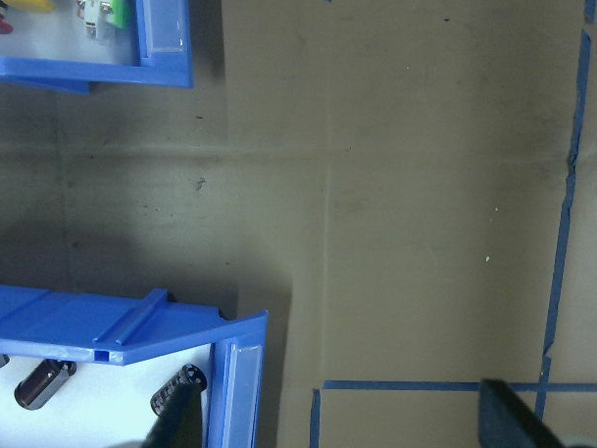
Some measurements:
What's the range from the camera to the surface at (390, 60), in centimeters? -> 40.9 centimeters
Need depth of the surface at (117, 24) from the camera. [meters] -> 0.377 meters
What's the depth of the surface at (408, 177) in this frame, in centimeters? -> 43.0 centimeters
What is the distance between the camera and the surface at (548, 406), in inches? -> 18.7 inches
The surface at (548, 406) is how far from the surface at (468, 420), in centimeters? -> 8.6 centimeters
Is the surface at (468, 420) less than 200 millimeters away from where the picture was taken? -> No
